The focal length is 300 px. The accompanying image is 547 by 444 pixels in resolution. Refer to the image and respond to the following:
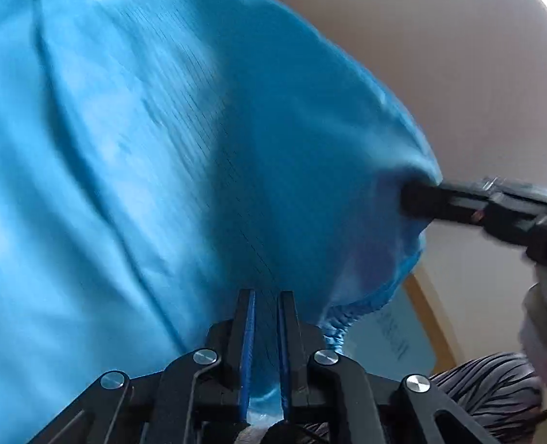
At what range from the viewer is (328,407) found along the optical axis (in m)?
0.066

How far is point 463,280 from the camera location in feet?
3.204

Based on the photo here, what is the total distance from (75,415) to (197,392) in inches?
1.31

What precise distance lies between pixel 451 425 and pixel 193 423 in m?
0.064

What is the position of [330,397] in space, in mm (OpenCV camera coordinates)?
(15, 47, 68)

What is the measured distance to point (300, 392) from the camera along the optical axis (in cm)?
7.0

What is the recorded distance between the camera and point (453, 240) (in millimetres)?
953

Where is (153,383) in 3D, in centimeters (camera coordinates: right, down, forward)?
(-3.3, 4.5, 7.0)

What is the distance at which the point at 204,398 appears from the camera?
66 mm

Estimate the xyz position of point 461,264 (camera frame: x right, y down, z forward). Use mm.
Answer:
(713, 157, 963)

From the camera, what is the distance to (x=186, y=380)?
6.6 cm

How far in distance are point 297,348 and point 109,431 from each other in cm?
5.9

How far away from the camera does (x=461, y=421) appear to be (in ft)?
0.166

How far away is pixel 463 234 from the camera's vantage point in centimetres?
92.1

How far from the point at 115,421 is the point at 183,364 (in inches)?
1.03

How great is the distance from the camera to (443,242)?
974mm
